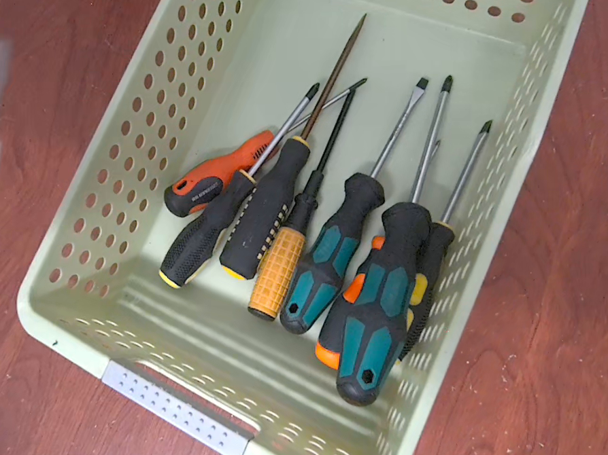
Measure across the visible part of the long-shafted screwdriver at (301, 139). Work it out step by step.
Actual span ≈ 19.4 cm
Opposite edges: (232, 274), (365, 15)
Span in the image = √((365 − 232)² + (274 − 15)²) = 291 px
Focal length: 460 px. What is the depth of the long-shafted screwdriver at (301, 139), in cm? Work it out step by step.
Distance from the camera = focal length × actual span ÷ span in the image = 460 × 19.4 ÷ 291 = 30.7 cm
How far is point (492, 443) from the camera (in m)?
0.263
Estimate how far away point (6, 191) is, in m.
0.358
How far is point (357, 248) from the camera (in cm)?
29.3
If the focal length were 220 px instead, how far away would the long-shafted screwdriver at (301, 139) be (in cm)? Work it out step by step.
Distance from the camera = focal length × actual span ÷ span in the image = 220 × 19.4 ÷ 291 = 14.7 cm
